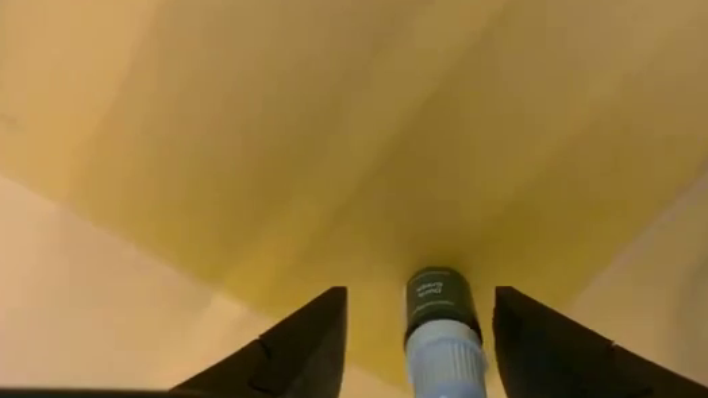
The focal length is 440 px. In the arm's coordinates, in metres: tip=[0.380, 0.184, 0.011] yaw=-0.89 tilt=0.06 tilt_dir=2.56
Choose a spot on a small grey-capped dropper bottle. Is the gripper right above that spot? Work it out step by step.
Small grey-capped dropper bottle: at (446, 362)
Where the gripper would land: (417, 307)
Offset right in the picture ≈ 0.005 m
Offset up in the picture ≈ 0.002 m
Picture right, in the arm's axes = (cos(yaw), sin(yaw)) = (cos(-0.89), sin(-0.89)) = (0.629, -0.777)
Picture up, in the arm's axes = (-sin(yaw), cos(yaw)) = (0.777, 0.629)
Move = offset right * picture right + offset up * picture up = 0.005 * (0.629, -0.777) + 0.002 * (0.777, 0.629) = (0.005, -0.003) m
New position = tip + move = (0.380, 0.184) + (0.005, -0.003) = (0.385, 0.181) m
Length of the move = sqrt(0.005^2 + (-0.003)^2) = 0.006 m
Lined up (within 0.02 m)? 0.006 < 0.02, so yes
